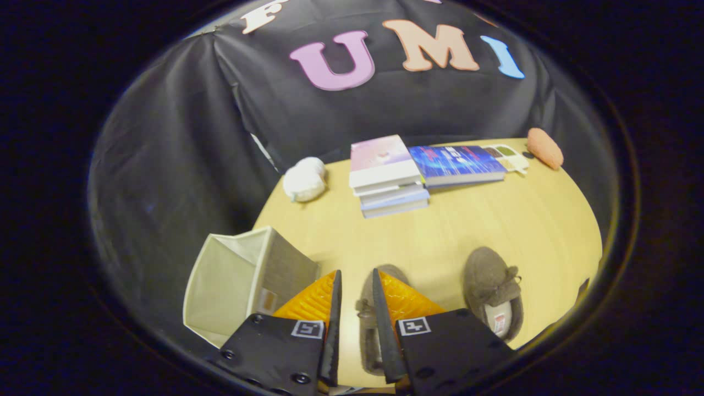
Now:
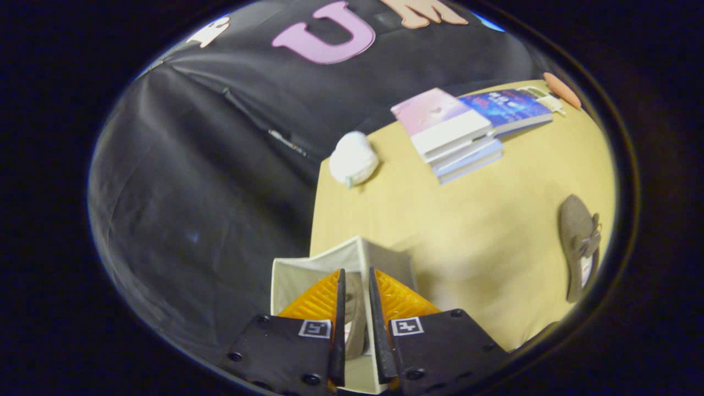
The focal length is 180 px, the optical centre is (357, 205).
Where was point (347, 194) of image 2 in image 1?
[290, 207]
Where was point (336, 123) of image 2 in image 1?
[308, 145]
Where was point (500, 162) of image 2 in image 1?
[425, 209]
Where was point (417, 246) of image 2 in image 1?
[327, 260]
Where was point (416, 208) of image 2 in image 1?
[336, 231]
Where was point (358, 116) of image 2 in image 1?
[330, 145]
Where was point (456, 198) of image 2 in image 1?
[371, 231]
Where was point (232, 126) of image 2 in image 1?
[226, 118]
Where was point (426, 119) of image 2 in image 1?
[372, 160]
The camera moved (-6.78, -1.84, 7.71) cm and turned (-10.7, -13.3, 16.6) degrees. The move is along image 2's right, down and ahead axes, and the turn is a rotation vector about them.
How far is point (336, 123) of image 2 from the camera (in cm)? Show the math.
Same point in image 1: (308, 145)
Lens distortion: too large to triangulate
Depth ≈ 71.4 cm
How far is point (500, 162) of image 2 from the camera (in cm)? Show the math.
Same point in image 1: (425, 209)
Lens distortion: too large to triangulate
Depth ≈ 29.7 cm
